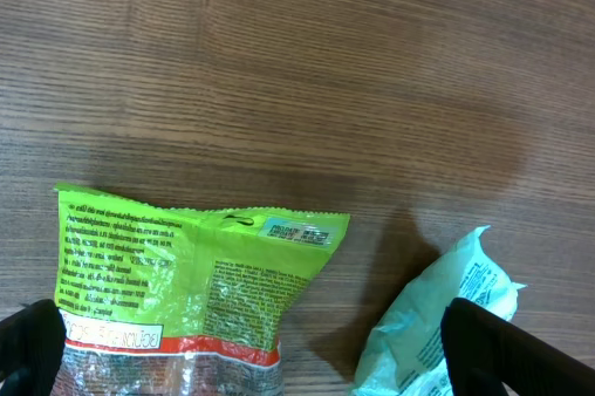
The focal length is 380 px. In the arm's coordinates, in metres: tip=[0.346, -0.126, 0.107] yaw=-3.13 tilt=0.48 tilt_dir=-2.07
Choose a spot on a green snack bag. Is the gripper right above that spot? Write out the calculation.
Green snack bag: pixel (182, 279)
Going straight down, the gripper lands at: (206, 248)
Error right in the picture: about -0.011 m
Error up in the picture: about -0.014 m
Picture right, in the arm's axes = (cos(yaw), sin(yaw)) = (cos(-3.13), sin(-3.13)) = (-1.000, -0.012)
Picture up, in the arm's axes = (-sin(yaw), cos(yaw)) = (0.012, -1.000)
Move = error right * picture right + error up * picture up = -0.011 * (-1.000, -0.012) + (-0.014) * (0.012, -1.000) = (0.011, 0.014) m
Target = tip + move = (0.346, -0.126) + (0.011, 0.014) = (0.357, -0.112) m
Distance to move = sqrt(0.011^2 + 0.014^2) = 0.018 m
Lined up (within 0.02 m)? 0.018 < 0.02, so yes
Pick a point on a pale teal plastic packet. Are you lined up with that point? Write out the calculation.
Pale teal plastic packet: pixel (401, 364)
Going straight down, the gripper lands at: (206, 248)
Error right in the picture: about 0.111 m
Error up in the picture: about -0.071 m
Picture right, in the arm's axes = (cos(yaw), sin(yaw)) = (cos(-3.13), sin(-3.13)) = (-1.000, -0.012)
Picture up, in the arm's axes = (-sin(yaw), cos(yaw)) = (0.012, -1.000)
Move = error right * picture right + error up * picture up = 0.111 * (-1.000, -0.012) + (-0.071) * (0.012, -1.000) = (-0.112, 0.070) m
Target = tip + move = (0.346, -0.126) + (-0.112, 0.070) = (0.234, -0.056) m
Distance to move = sqrt((-0.112)^2 + 0.070^2) = 0.132 m
Lined up (within 0.02 m)? 0.132 >= 0.02, so no
